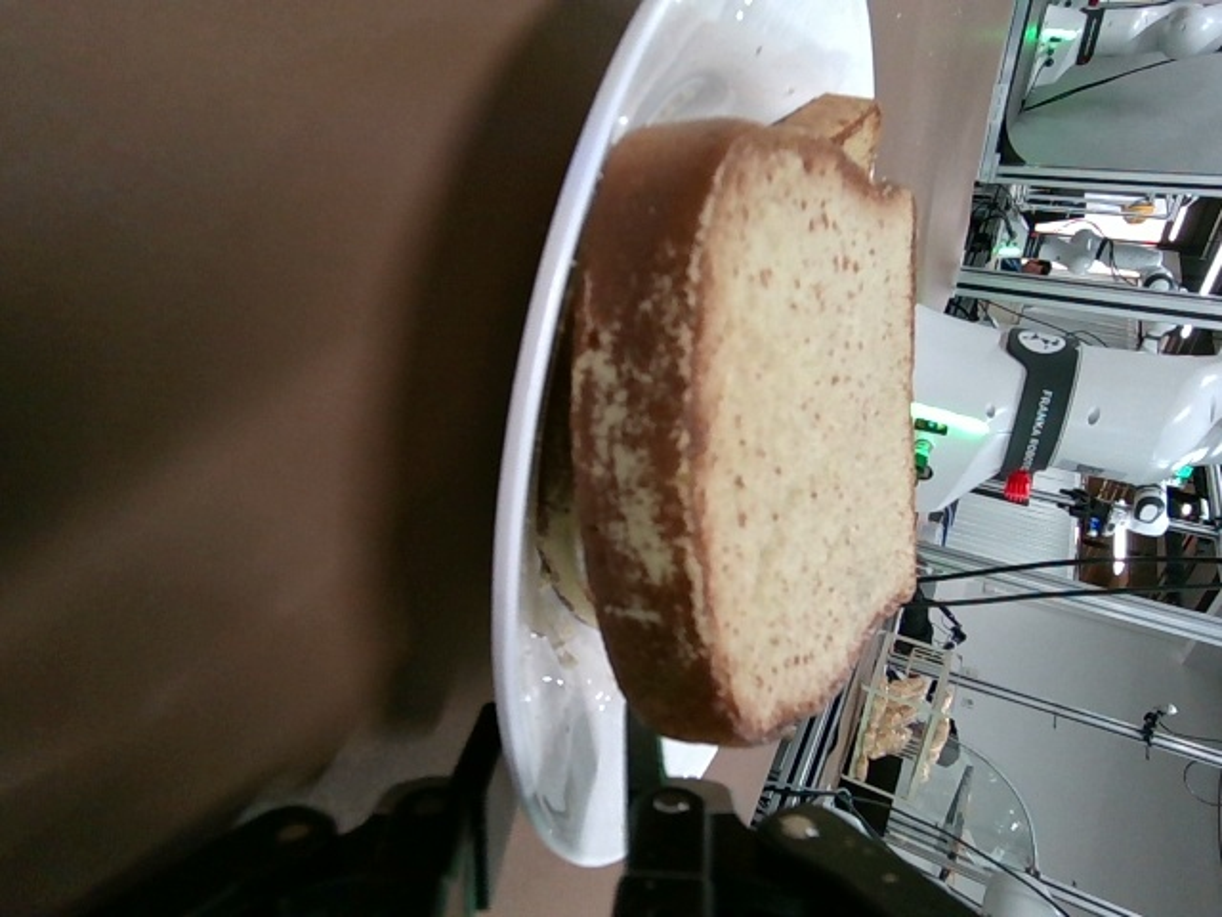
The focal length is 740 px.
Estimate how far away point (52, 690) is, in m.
0.080
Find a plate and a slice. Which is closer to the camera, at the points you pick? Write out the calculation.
Plate: at (694, 58), depth ≈ 13.7 cm
Slice: at (745, 339), depth ≈ 10.6 cm
Compare the depths: 10.6 < 13.7
Answer: slice
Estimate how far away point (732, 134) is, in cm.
10.2
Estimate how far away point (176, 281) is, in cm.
8.3
